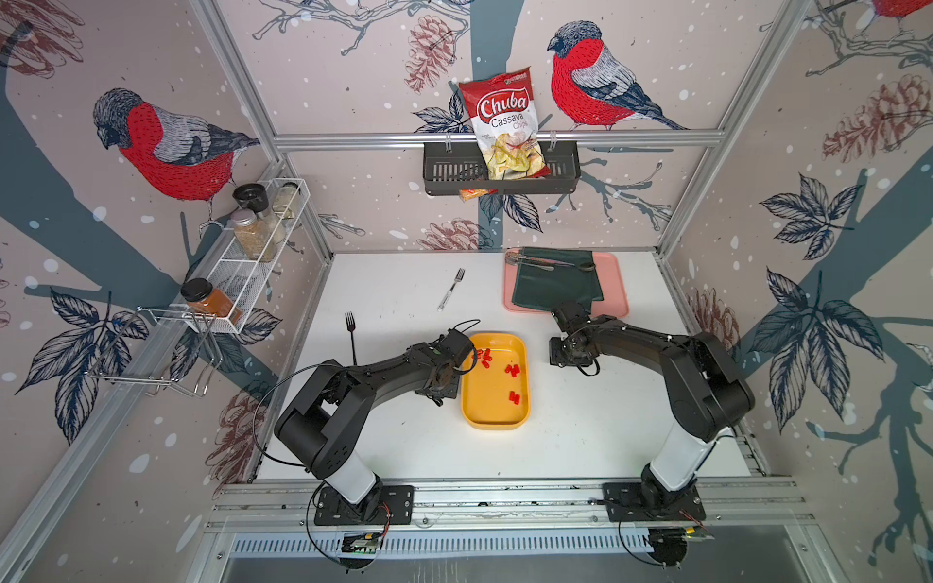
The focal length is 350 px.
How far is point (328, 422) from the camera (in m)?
0.455
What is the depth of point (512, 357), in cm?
96.2
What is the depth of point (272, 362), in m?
0.966
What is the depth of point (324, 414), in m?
0.484
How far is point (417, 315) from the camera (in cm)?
106.1
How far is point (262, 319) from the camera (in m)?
0.930
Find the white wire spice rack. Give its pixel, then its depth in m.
(250, 251), 0.750 m
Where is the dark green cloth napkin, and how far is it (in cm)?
(536, 287), 112.8 cm
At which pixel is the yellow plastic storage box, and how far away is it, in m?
(496, 394), 0.897 m
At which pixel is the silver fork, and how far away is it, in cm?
(462, 272), 116.2 cm
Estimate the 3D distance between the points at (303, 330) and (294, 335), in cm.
3.0
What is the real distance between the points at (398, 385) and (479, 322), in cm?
33.1
